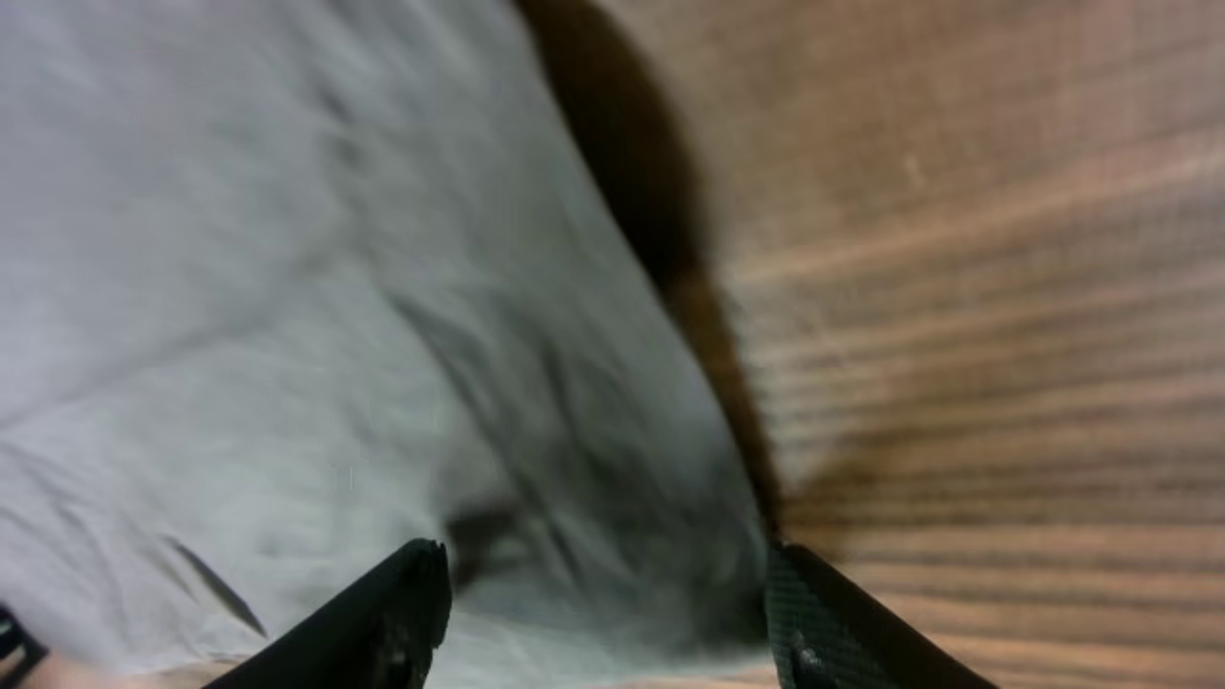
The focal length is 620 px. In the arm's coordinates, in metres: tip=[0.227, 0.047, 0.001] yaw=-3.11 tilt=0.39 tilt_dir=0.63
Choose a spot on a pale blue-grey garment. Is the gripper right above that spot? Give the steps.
Pale blue-grey garment: at (347, 360)
Going straight down, the gripper lands at: (627, 516)
Gap right in the picture ≈ -0.050 m
Gap up in the picture ≈ 0.020 m
Picture right, in the arm's axes = (cos(yaw), sin(yaw)) = (cos(-3.11), sin(-3.11)) = (-1.000, -0.032)
Picture up, in the arm's axes = (-sin(yaw), cos(yaw)) = (0.032, -1.000)
Move = gap right * picture right + gap up * picture up = -0.050 * (-1.000, -0.032) + 0.020 * (0.032, -1.000) = (0.051, -0.018) m
Goal = tip + move = (0.227, 0.047) + (0.051, -0.018) = (0.278, 0.029) m
Distance to move = sqrt(0.051^2 + (-0.018)^2) = 0.054 m
Lined up (within 0.02 m)? 0.054 >= 0.02, so no
